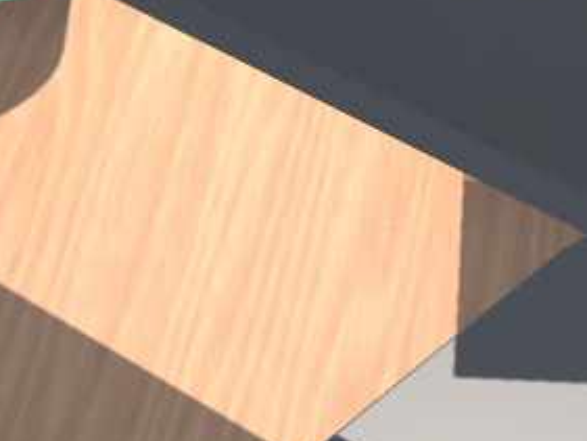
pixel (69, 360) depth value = 0.622 meters.
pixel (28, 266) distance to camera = 0.651 meters.
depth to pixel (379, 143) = 0.689 meters.
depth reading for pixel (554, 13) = 0.500 meters.
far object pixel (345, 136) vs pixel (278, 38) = Pixel (345, 136).
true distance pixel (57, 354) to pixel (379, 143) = 0.118 meters.
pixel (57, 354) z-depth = 0.624 meters.
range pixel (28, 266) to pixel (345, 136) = 0.099 meters.
